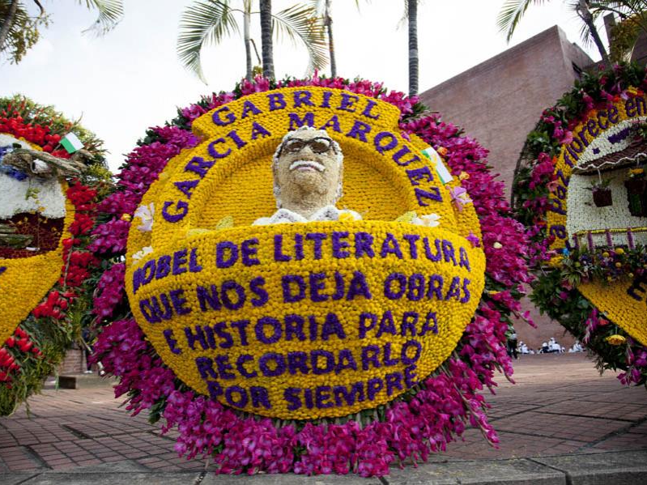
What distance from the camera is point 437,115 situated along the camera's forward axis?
12.7ft

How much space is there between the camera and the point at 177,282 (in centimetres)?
256

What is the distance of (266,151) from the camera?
3617 millimetres

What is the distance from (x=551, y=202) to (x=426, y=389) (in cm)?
220

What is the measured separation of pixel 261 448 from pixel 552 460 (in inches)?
67.5

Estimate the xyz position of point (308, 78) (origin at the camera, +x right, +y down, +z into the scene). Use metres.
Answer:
(-0.13, -1.47, 4.04)

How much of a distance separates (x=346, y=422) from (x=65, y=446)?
2409 millimetres

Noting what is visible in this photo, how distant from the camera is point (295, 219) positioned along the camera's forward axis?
10.2 feet

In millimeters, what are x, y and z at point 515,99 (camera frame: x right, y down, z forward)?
(6350, -4753, 15129)

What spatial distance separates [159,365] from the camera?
2930 millimetres

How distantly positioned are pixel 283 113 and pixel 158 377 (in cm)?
219

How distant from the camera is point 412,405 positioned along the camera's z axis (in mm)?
2733

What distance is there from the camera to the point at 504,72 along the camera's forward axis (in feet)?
50.9

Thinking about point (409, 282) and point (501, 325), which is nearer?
point (409, 282)

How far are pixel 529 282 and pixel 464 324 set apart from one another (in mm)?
954

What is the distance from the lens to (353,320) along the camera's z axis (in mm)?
2503

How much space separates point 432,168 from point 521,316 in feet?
4.02

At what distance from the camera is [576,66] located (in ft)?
47.1

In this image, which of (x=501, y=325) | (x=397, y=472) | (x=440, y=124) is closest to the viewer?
(x=397, y=472)

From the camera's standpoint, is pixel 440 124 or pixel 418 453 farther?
pixel 440 124

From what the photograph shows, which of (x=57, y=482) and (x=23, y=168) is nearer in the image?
(x=57, y=482)

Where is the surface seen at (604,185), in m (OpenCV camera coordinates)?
(2.41, -0.50, 3.95)

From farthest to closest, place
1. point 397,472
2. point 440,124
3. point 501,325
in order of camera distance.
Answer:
point 440,124 > point 501,325 > point 397,472
